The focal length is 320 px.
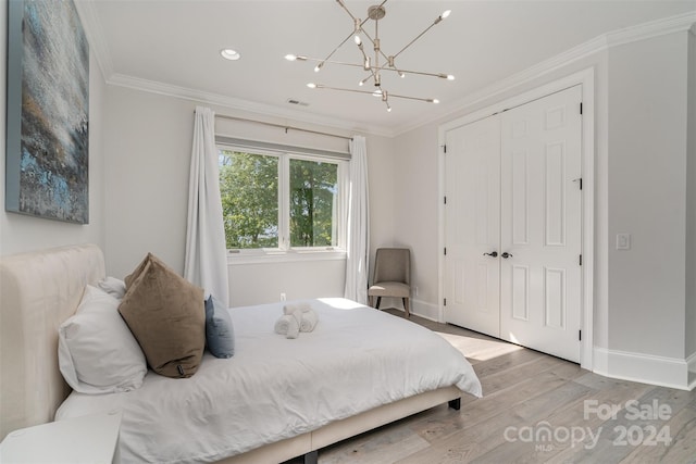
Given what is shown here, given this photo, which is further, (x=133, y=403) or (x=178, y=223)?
(x=178, y=223)

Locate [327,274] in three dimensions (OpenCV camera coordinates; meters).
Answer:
(-0.27, 0.57, 4.28)

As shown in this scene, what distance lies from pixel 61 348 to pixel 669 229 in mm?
3627

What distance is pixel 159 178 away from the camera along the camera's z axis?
3.27 m

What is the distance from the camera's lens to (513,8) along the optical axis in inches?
84.4

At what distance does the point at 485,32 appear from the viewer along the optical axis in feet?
7.87

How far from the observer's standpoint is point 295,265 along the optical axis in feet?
13.3

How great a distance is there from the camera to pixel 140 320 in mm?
1418

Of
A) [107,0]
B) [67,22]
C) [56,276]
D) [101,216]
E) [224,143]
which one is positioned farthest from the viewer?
[224,143]

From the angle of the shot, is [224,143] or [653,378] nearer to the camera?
[653,378]

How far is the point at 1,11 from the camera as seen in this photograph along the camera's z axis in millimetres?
1029

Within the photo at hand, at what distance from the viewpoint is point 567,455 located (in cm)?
166

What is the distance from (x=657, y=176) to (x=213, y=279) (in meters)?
3.97

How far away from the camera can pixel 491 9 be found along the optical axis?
2.15 meters

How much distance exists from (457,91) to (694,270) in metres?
2.51

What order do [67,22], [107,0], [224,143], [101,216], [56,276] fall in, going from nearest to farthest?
[56,276] < [67,22] < [107,0] < [101,216] < [224,143]

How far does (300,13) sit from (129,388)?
7.81ft

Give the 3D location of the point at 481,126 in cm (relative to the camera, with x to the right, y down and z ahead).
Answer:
(146, -116, 353)

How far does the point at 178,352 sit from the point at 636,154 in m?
3.31

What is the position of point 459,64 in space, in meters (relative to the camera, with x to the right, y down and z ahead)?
(1.00, -1.51, 2.89)

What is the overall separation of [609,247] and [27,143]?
3529 millimetres

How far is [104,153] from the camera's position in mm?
3008

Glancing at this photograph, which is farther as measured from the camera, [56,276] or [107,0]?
[107,0]
